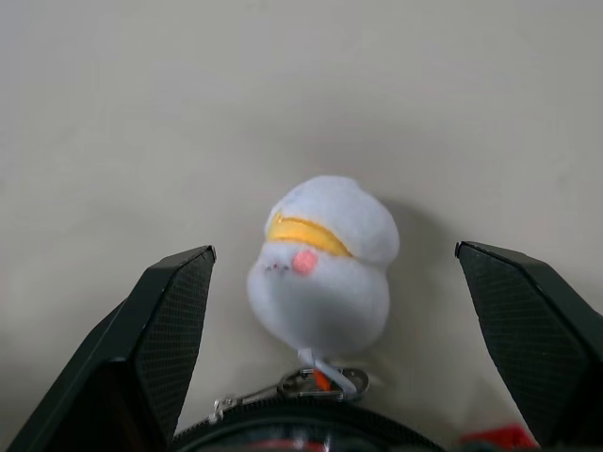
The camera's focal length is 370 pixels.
the surface at (253,284) vs the surface at (191,330) nearer camera ... surface at (191,330)
spatial distance the surface at (191,330) to the surface at (253,284) (cm) ... 5
depth order the surface at (513,372) vs the surface at (360,264) - farther ... surface at (360,264)
the surface at (350,209) or the surface at (480,285) in front ... surface at (480,285)
the surface at (188,268) distance from lens (cm) ... 8
